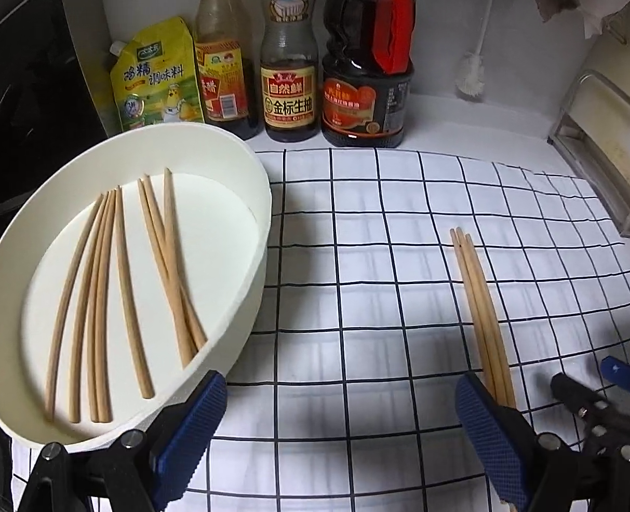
Find the depth of pixel [540, 424]. In cm, please. Digits only. -> 16.9
I want to know how far pixel [540, 424] is from pixel [516, 162]. In cm, please. Digits only. -> 34.2
Taking pixel [401, 312] as the reference, how far behind it is pixel [406, 242] in depth, in cm? Digits only. -> 4.0
What's the camera-distance offset of pixel [516, 162] beyond pixel [366, 177], in cm? Digits only. -> 5.4
Is the distance from the camera to pixel [329, 498] smaller than the distance from the camera to pixel [503, 467]? -> no
How far would I have to move to get from pixel [329, 498] to pixel [401, 312] in a straight line, in cm? Digits only. -> 14.5
